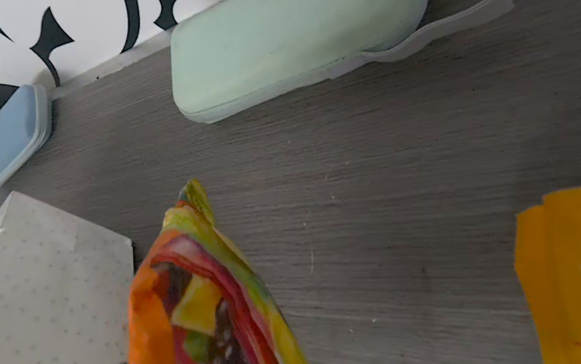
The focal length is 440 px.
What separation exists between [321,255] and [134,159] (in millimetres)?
209

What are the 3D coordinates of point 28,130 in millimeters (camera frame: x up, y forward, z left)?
(55, 456, 306)

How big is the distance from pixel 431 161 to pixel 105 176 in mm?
300

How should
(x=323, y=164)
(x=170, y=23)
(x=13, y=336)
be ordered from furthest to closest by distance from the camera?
(x=170, y=23), (x=323, y=164), (x=13, y=336)

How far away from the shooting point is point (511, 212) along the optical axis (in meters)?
0.235

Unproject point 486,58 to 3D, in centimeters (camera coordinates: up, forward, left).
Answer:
(5.9, 25.4, -9.4)

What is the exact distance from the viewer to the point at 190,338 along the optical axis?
0.337 ft

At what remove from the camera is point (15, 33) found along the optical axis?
1.389 ft

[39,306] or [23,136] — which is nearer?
[39,306]

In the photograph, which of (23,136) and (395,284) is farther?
(23,136)

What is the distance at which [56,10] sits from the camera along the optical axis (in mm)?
394

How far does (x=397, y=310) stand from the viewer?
252mm

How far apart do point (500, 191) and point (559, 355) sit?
7.1cm

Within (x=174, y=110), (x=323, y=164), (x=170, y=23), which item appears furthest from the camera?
(x=170, y=23)

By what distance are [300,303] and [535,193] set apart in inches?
5.11

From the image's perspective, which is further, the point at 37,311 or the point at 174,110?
the point at 174,110

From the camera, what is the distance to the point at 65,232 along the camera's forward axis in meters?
0.297

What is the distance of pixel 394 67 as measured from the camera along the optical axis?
0.278 metres

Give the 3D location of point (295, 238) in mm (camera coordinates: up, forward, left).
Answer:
(-33, 292, 1)

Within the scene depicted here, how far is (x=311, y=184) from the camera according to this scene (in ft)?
0.959

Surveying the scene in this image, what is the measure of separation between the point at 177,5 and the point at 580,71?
0.306 m

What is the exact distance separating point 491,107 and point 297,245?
12.4 centimetres

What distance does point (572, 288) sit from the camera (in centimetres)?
17.2
